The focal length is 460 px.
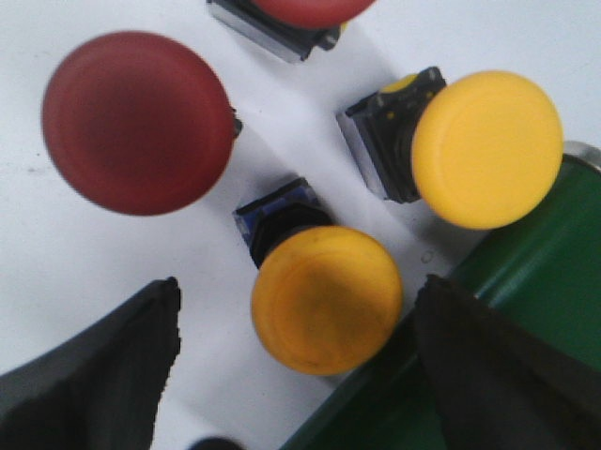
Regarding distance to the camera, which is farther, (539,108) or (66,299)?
(66,299)

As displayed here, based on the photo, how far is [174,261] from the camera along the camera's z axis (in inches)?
7.10

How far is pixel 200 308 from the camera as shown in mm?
186

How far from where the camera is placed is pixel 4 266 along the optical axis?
0.555 feet

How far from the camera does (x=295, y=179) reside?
182mm

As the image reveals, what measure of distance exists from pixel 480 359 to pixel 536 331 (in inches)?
2.32

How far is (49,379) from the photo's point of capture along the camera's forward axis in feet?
0.221

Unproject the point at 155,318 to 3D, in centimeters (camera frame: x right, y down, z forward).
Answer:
(-3.0, 2.3, 9.4)

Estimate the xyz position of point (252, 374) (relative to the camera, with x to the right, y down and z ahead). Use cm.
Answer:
(-2.1, 7.1, 19.6)

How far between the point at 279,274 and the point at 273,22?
0.248ft

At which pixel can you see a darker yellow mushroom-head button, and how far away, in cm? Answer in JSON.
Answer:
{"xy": [326, 298], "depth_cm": 11.2}

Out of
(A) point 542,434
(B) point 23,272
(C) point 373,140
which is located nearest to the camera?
(A) point 542,434

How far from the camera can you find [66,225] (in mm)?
170

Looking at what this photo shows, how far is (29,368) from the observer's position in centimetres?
7.1

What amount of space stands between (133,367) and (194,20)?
0.125 m

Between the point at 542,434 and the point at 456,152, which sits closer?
the point at 542,434

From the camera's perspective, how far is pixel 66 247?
172 mm

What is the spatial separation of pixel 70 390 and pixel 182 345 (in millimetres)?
129
